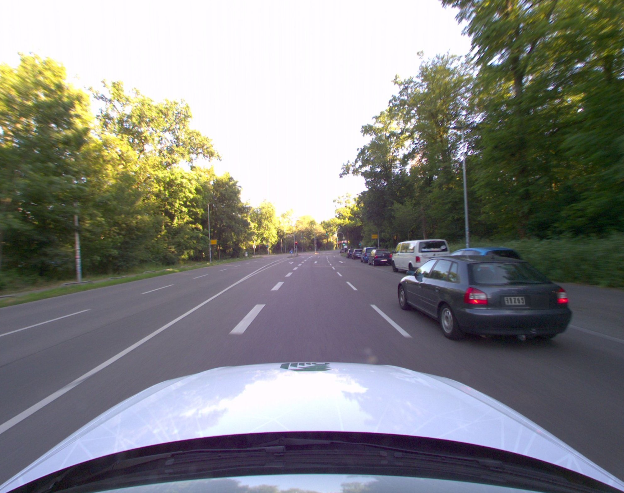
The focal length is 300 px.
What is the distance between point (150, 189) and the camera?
38.6 meters

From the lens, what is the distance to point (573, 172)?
63.1 feet

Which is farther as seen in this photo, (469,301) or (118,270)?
(118,270)

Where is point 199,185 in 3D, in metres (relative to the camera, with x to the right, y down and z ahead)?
(-13.99, -7.45, 36.94)

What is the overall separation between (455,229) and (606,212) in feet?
49.9

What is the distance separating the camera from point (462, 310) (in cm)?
471

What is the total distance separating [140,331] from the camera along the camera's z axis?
569cm

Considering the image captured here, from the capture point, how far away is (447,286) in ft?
17.4

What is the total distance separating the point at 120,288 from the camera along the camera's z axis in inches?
508

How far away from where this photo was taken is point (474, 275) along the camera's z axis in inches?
183

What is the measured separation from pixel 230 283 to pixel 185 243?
23.4m

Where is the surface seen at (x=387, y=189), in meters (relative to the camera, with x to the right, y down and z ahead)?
(11.09, -8.35, 45.28)

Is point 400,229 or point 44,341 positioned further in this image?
point 400,229

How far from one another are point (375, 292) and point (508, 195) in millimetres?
12950

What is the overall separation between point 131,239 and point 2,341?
798 inches

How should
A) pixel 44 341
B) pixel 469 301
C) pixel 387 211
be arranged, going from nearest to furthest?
1. pixel 469 301
2. pixel 44 341
3. pixel 387 211

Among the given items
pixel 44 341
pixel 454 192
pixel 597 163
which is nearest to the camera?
pixel 44 341

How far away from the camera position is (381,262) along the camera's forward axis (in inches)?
1024

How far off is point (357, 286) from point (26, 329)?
9.98 meters

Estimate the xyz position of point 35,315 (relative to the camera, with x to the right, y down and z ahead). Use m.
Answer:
(-7.06, 1.75, 7.44)

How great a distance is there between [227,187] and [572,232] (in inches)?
1679

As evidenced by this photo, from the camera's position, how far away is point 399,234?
4204 cm
